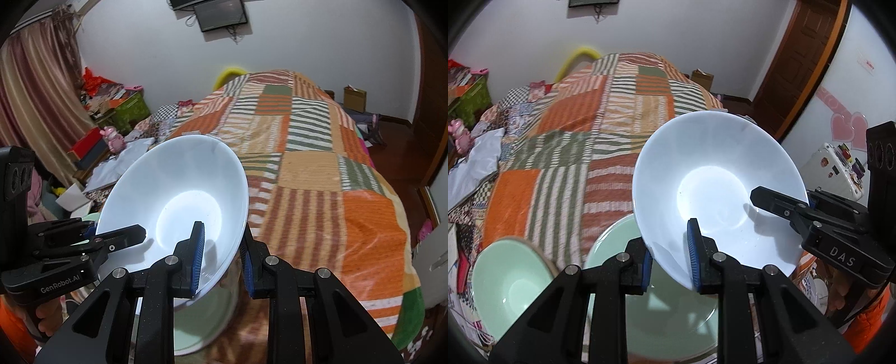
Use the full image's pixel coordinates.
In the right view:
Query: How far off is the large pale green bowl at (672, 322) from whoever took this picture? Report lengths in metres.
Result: I'd say 0.151 metres.
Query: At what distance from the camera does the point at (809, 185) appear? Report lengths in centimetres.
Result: Estimated at 74.1 centimetres.
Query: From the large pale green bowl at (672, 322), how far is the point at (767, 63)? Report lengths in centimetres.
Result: Roughly 255.7 centimetres.
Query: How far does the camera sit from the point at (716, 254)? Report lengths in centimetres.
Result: The point at (716, 254) sits about 7.8 centimetres away.
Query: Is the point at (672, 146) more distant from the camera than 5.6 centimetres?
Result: yes
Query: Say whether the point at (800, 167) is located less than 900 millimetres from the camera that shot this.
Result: no
